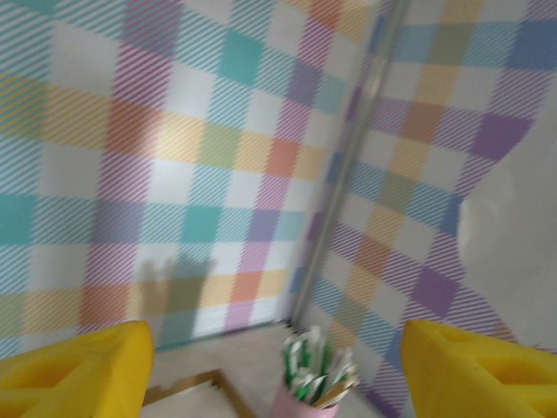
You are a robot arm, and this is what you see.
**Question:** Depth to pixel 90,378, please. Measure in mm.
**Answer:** ~64 mm

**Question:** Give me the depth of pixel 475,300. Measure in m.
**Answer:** ~0.701 m

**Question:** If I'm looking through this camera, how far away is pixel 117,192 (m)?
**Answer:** ~0.614 m

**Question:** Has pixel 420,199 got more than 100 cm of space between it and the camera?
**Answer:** No

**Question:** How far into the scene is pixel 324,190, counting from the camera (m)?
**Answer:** ~0.960 m

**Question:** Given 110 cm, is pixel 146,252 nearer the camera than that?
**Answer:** Yes

